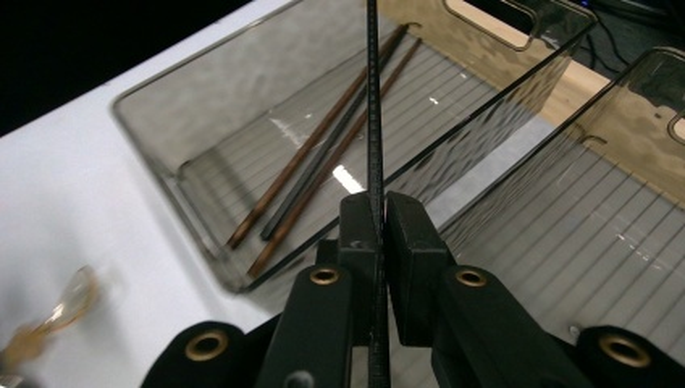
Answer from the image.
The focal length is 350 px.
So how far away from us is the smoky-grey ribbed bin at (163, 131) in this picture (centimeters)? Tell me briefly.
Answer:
The z-distance from the camera to the smoky-grey ribbed bin at (163, 131) is 24.7 centimeters.
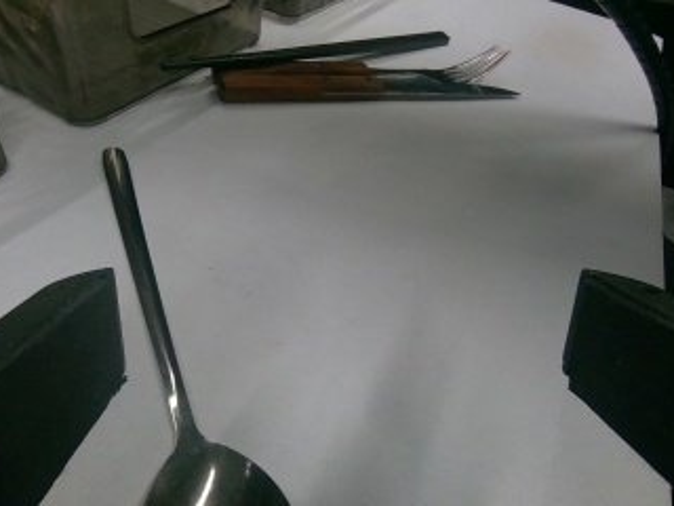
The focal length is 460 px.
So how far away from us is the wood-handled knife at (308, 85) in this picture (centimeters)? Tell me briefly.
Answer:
The z-distance from the camera to the wood-handled knife at (308, 85) is 25.8 centimeters.
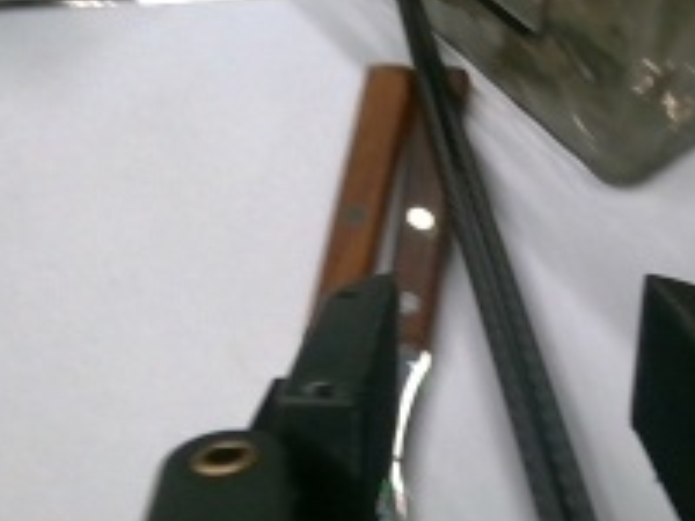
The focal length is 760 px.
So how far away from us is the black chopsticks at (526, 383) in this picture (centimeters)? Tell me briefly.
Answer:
The z-distance from the camera to the black chopsticks at (526, 383) is 16.8 centimeters.
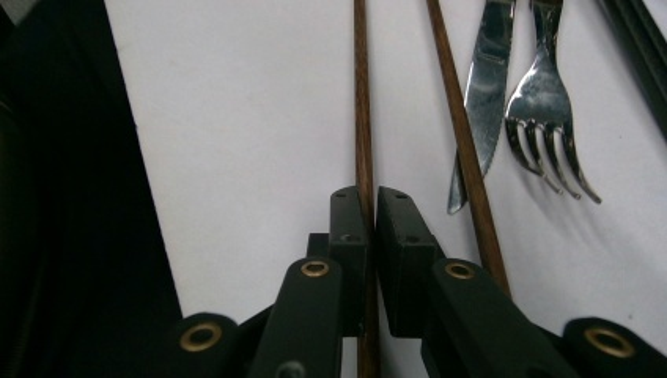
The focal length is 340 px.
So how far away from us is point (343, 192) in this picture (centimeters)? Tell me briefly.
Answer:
The z-distance from the camera to point (343, 192) is 10.0 centimeters.
